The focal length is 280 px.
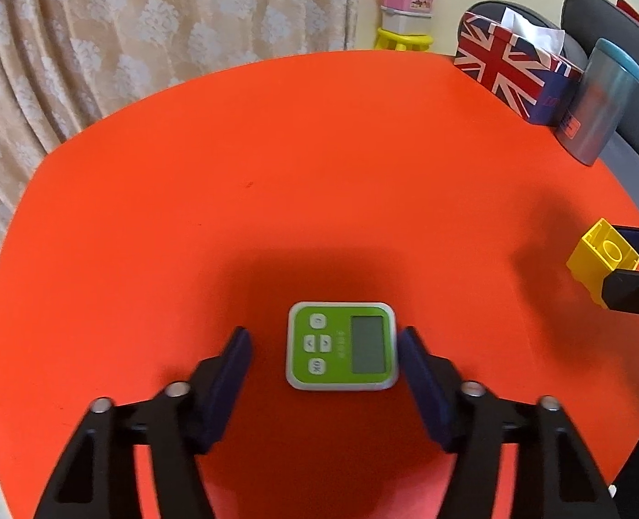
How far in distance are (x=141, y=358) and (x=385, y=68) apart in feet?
1.20

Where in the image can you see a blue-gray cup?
(601,104)

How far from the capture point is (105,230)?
15.5cm

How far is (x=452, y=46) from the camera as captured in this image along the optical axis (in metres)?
1.02

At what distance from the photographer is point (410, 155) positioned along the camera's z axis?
186 mm

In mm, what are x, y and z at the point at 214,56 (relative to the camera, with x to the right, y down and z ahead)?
(-382, -733, 769)

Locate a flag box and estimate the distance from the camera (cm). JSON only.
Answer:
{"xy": [512, 69], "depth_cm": 21.5}

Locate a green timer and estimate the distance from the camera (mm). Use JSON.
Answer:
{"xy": [342, 346], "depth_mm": 114}

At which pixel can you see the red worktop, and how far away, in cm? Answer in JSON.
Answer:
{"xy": [322, 159], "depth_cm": 18.2}

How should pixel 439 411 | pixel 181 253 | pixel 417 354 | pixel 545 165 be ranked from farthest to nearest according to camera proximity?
pixel 545 165 > pixel 181 253 > pixel 417 354 > pixel 439 411

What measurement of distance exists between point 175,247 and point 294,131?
123 millimetres

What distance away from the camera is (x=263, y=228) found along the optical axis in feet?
0.50

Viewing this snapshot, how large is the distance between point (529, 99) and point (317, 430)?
14.47 inches

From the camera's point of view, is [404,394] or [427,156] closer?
[404,394]

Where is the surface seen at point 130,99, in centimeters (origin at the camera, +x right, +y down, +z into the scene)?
(-65.6, -55.4, 68.9)

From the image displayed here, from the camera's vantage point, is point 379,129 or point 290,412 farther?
point 379,129

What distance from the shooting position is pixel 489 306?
0.415ft

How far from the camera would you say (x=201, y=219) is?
0.16 metres

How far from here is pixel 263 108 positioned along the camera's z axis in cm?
22.1

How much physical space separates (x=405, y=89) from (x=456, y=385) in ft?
0.92

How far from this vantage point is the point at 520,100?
0.23 metres
